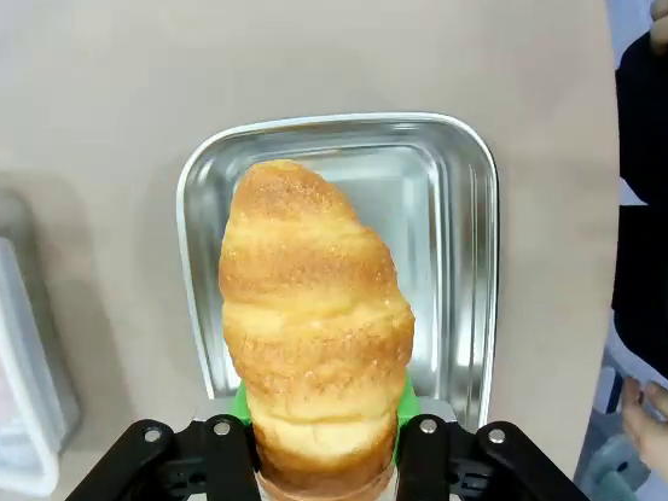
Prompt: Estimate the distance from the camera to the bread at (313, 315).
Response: About 9.9cm.

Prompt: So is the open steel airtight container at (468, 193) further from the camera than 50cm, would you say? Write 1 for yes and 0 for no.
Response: 0

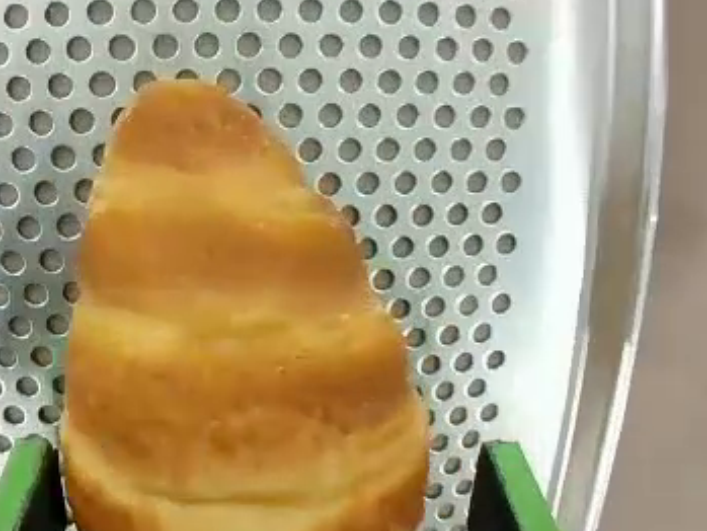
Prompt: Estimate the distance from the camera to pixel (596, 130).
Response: About 15.9cm.

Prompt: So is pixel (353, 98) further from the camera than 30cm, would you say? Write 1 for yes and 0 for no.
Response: 0

